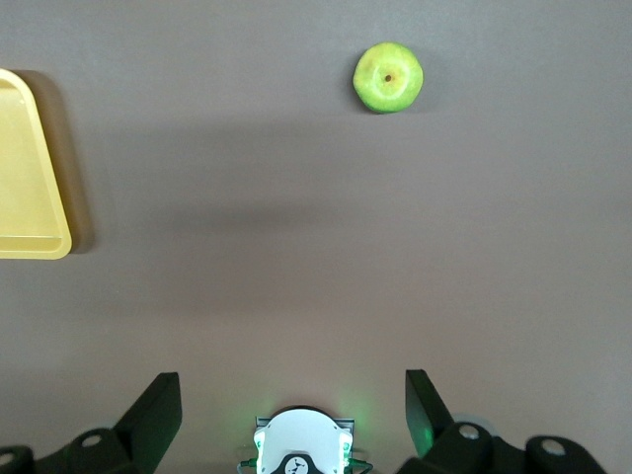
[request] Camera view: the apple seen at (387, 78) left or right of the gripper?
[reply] For the apple seen at (387, 78), it's right.
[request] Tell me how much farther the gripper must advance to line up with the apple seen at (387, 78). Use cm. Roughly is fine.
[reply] 30 centimeters ahead.
